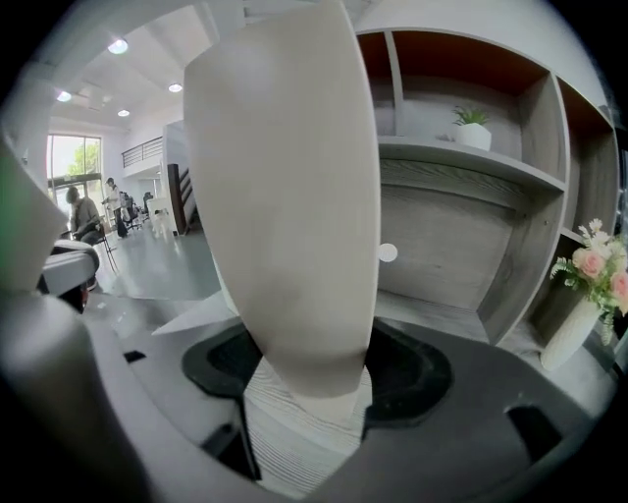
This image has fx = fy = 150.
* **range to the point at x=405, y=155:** 8 in
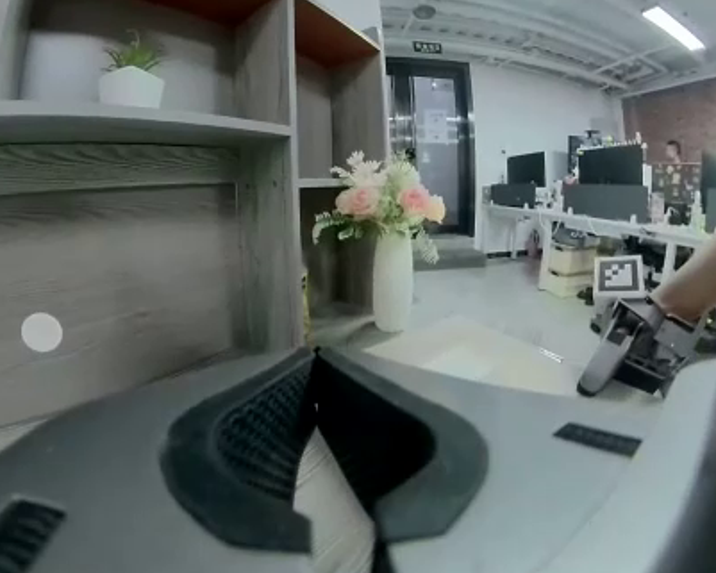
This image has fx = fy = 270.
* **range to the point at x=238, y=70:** 12 in
